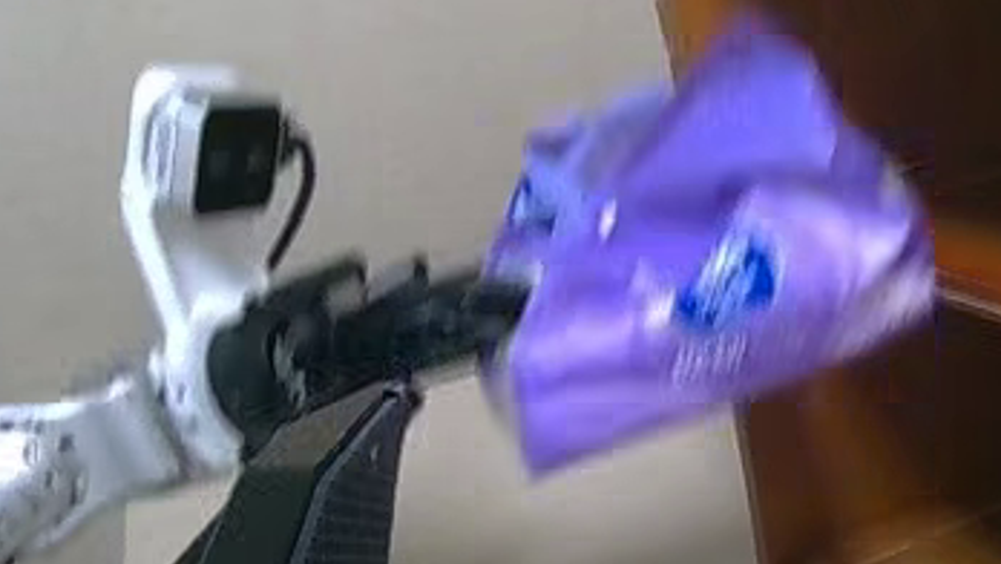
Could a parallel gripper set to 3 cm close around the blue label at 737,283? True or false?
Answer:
true
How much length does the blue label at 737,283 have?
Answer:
2.5 cm
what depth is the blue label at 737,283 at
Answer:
27.2 cm
